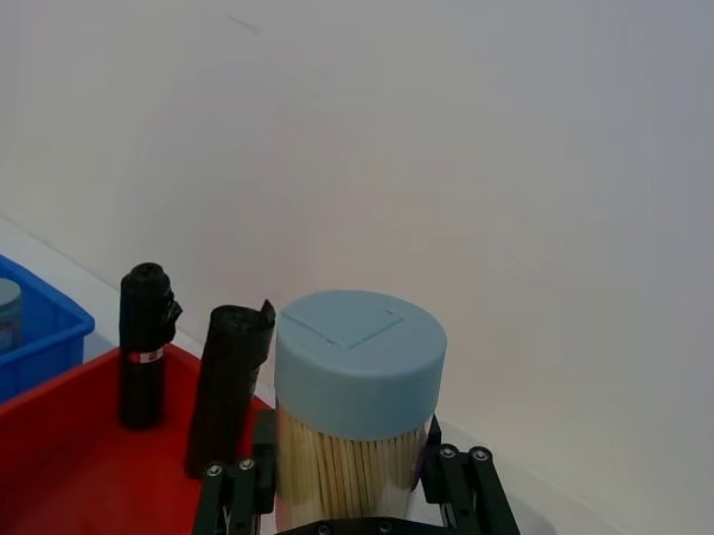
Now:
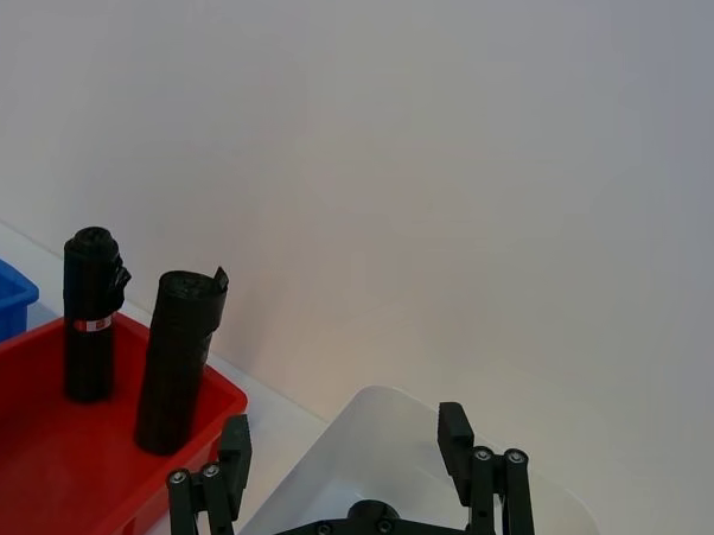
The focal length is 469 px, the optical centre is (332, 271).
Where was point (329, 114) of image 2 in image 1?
[371, 149]
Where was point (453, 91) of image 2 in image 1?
[495, 126]
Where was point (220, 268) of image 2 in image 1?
[266, 301]
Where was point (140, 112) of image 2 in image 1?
[188, 148]
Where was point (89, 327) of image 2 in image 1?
[143, 359]
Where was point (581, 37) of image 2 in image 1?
[627, 70]
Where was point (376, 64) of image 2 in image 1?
[417, 100]
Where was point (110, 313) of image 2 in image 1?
[163, 345]
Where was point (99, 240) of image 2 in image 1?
[152, 275]
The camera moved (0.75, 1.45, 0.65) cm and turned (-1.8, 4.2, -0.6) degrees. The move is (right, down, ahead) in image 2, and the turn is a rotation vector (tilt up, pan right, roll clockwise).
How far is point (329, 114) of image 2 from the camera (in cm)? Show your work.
In image 1: (371, 149)
Lens distortion: small
With the camera's turn undone = (371, 149) rotated by (1.8, -4.2, 0.6) degrees = (338, 134)
Disparity in y = 134 - 114 = 20 px
Pixels from centre = 134 - 271 = -137 px
Depth = (focal length * move down - pixels from centre * move ahead) / disparity = (469 * 1.45 - (-137) * 0.65) / 20 = (680.05 - (-89.05)) / 20 = 769.1 / 20 = 38.5 cm
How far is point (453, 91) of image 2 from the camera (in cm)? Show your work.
In image 1: (495, 126)
Lens distortion: small
With the camera's turn undone = (495, 126) rotated by (1.8, -4.2, 0.6) degrees = (460, 115)
Disparity in y = 115 - 91 = 24 px
Pixels from centre = 115 - 271 = -156 px
Depth = (focal length * move down - pixels from centre * move ahead) / disparity = (469 * 1.45 - (-156) * 0.65) / 24 = (680.05 - (-101.4)) / 24 = 781.45 / 24 = 32.6 cm
